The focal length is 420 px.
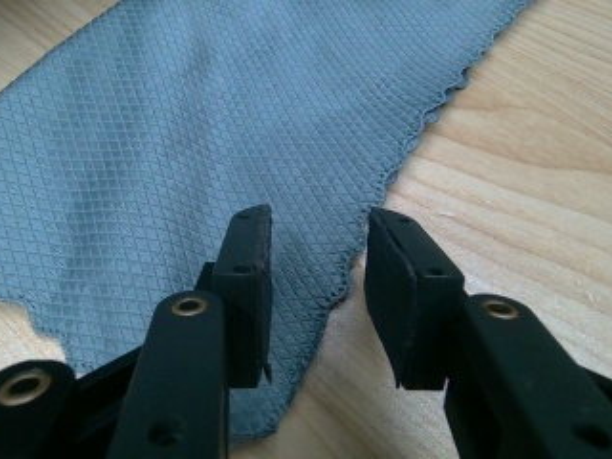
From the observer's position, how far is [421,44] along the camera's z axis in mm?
158

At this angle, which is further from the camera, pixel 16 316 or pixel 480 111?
pixel 480 111

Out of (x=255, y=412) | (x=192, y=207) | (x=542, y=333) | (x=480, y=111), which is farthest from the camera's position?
(x=480, y=111)

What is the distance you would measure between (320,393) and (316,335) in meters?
0.014

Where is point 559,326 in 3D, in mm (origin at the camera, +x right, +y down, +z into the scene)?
(65, 25, 109)

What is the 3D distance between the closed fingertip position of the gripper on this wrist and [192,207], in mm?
38

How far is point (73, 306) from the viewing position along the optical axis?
4.05 inches

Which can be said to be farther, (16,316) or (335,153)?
(335,153)

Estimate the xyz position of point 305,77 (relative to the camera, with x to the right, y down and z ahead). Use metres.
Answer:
(-0.001, -0.054, 0.147)

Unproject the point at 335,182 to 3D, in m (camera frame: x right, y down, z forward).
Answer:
(0.009, -0.014, 0.126)

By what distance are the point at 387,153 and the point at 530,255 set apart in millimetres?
50

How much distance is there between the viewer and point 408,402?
3.93 inches

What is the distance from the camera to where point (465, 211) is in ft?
0.409

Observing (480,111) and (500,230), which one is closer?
(500,230)

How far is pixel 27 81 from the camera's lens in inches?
5.40

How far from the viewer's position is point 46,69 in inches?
5.51

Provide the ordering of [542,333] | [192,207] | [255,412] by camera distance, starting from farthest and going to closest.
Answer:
[192,207], [255,412], [542,333]

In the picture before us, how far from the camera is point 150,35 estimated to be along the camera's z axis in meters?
0.152

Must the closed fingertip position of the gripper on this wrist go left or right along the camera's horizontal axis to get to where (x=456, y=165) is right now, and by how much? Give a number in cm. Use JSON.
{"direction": "right", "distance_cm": 4.4}

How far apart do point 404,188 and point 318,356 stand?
5.7cm

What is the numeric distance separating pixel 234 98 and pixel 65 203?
0.064 m

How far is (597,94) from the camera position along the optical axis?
150mm

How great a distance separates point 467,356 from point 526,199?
8.1 centimetres

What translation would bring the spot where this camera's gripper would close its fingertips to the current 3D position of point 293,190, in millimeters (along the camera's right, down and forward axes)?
(-7, -20, 12)

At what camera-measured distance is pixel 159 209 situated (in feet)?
0.387

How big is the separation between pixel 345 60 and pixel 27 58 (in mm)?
119

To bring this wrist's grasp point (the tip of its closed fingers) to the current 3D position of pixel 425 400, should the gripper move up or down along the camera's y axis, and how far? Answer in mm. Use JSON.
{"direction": "down", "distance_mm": 32}
